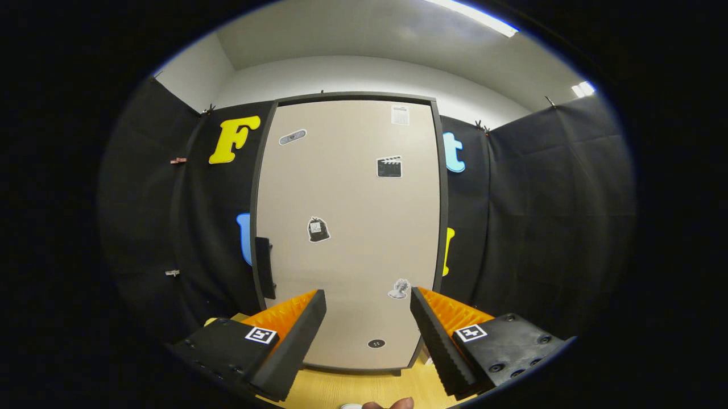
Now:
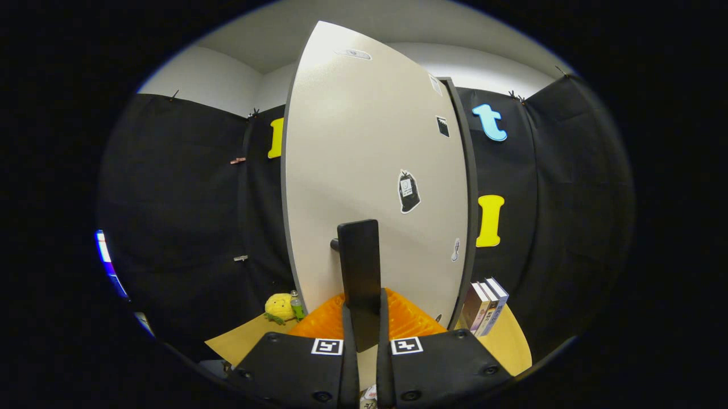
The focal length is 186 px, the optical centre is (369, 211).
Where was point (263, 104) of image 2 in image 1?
[222, 102]
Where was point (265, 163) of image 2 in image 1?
[204, 169]
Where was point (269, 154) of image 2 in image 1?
[211, 159]
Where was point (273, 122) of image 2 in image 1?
[223, 123]
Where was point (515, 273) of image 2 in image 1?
hidden
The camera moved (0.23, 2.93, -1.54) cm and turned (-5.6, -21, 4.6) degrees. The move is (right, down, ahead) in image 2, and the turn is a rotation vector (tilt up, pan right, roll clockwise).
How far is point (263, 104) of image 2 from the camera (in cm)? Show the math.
In image 1: (222, 102)
Lens distortion: too large to triangulate
Depth by eye ≈ 96.3 cm
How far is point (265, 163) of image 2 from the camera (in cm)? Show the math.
In image 1: (204, 169)
Lens distortion: too large to triangulate
Depth by eye ≈ 91.0 cm
